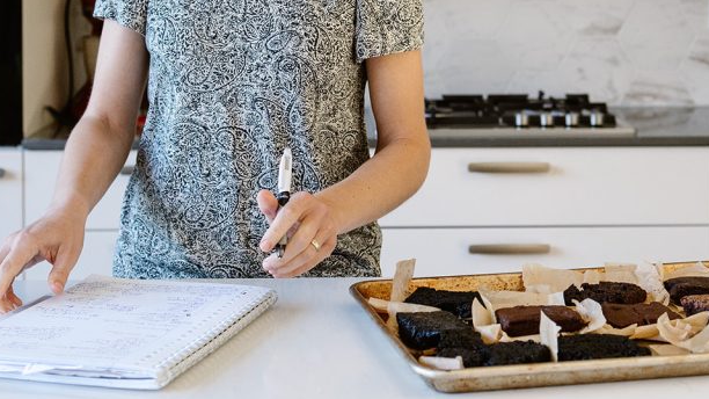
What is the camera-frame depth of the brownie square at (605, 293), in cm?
125.0
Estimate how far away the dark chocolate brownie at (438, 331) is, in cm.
114.4
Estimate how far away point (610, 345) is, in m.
1.072
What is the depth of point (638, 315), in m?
1.171
